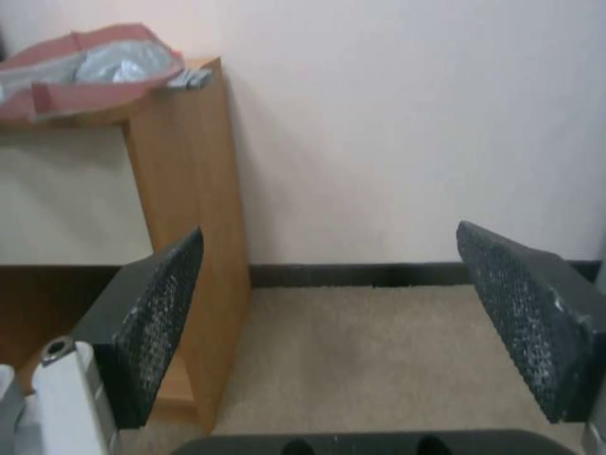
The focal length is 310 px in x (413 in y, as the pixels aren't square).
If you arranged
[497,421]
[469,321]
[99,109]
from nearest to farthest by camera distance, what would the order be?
[99,109], [497,421], [469,321]

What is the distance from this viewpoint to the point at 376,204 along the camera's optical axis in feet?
2.463

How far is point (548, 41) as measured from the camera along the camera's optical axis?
58.9 cm

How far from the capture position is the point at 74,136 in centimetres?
36.7

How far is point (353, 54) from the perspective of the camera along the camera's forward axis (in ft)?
2.043

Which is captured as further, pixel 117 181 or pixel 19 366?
pixel 19 366

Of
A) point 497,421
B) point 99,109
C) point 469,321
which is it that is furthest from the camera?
point 469,321

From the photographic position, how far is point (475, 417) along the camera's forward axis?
56.3cm

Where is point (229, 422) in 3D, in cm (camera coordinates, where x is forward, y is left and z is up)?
(58.8, 13.8, -28.1)

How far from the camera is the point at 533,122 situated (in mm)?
651

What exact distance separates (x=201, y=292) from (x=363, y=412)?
0.353 m

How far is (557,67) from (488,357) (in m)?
0.466

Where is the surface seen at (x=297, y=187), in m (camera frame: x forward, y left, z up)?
(0.747, 0.011, 0.073)

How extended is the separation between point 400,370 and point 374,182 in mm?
320

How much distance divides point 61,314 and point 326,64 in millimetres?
719

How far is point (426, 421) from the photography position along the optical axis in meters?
0.562

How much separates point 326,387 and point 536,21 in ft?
2.221

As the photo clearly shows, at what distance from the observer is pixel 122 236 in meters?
0.414

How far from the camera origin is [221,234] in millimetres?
633

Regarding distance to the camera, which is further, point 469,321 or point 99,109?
point 469,321

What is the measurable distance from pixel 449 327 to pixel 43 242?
0.783 m

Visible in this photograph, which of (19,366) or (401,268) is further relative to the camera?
(401,268)

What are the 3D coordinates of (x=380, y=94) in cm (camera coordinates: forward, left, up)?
(64.9, -16.9, 21.2)
